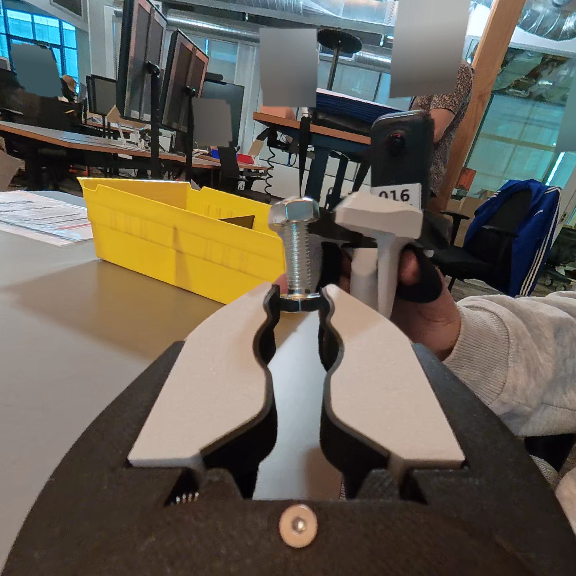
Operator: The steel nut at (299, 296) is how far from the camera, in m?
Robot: around 0.13 m
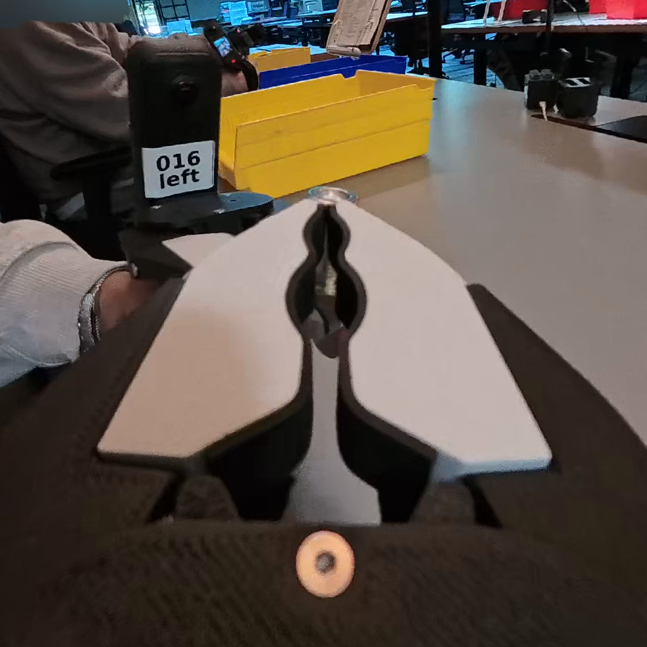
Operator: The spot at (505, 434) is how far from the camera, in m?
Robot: around 0.07 m
